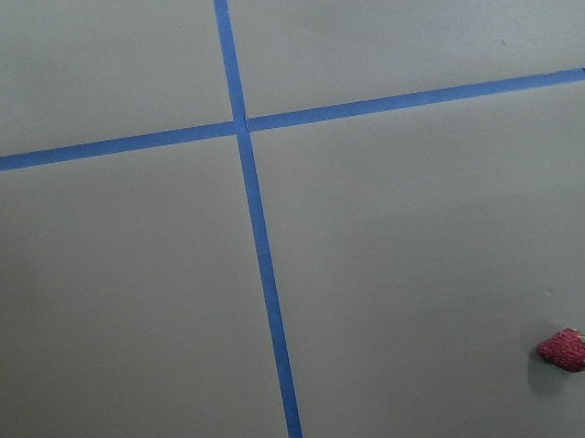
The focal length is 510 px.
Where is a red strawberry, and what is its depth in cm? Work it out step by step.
Pixel: (569, 349)
Edges: (560, 367), (577, 330)
Size in pixels = sqrt((577 - 560)**2 + (367 - 330)**2) = 41 px
Real size ~ 2.9 cm
Depth = focal length * real size / size in pixels = 510 * 2.9 / 41 = 36.1 cm
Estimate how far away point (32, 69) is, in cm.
36.3
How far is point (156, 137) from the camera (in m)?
0.367
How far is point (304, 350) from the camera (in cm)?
37.0
